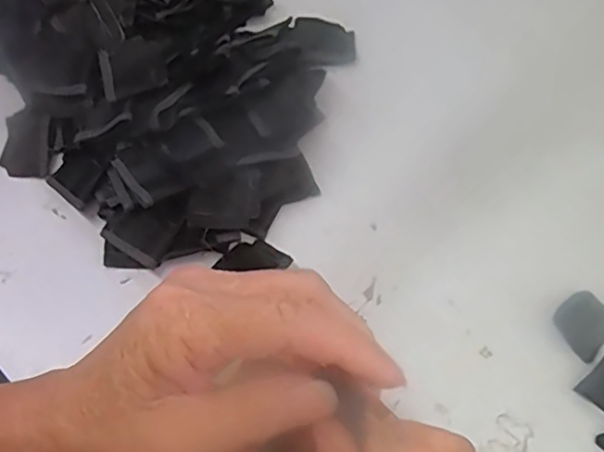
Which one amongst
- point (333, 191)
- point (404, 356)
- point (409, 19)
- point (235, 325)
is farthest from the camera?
point (409, 19)

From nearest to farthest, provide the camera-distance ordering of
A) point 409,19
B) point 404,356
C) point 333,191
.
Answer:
point 404,356 < point 333,191 < point 409,19

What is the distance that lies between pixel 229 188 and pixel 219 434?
0.292 m

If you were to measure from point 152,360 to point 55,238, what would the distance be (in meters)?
0.325

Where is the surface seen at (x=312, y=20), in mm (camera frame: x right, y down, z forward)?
(4, -179, 579)

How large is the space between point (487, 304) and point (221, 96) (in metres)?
0.252

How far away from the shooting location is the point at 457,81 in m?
0.577

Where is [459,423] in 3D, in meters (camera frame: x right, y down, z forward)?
(0.109, 0.141, 0.421)

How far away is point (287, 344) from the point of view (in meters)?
0.174

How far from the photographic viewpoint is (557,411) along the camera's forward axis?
432mm

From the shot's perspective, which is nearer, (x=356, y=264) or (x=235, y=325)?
(x=235, y=325)

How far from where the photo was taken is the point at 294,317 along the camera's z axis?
0.175 metres

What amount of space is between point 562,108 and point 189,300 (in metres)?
0.476

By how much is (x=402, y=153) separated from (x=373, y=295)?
0.134 meters

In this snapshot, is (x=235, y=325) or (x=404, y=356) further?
(x=404, y=356)

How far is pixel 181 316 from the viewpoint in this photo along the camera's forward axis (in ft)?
0.568

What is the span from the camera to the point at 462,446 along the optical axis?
0.191 m

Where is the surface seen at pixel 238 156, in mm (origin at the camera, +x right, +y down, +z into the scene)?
(-50, -49, 452)

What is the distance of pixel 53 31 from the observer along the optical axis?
47.2cm

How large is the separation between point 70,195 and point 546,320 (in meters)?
0.371

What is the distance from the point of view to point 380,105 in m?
0.554

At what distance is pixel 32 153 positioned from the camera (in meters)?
0.480
